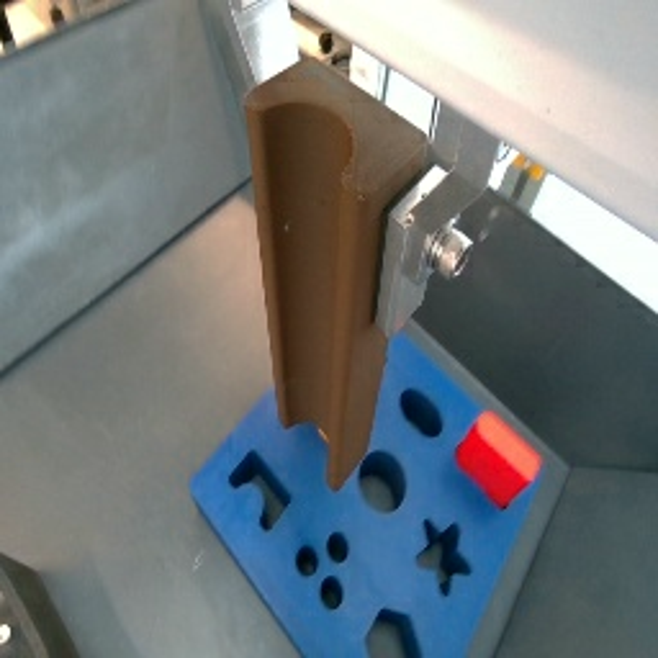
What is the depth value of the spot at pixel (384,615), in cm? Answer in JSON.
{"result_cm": 32.7}

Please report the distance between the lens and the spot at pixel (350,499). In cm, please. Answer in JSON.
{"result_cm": 34.5}

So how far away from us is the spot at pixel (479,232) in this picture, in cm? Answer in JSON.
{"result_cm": 39.9}

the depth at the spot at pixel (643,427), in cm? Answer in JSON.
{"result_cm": 36.2}

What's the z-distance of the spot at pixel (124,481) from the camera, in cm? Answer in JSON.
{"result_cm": 38.8}

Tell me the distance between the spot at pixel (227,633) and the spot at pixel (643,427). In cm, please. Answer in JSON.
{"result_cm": 39.6}

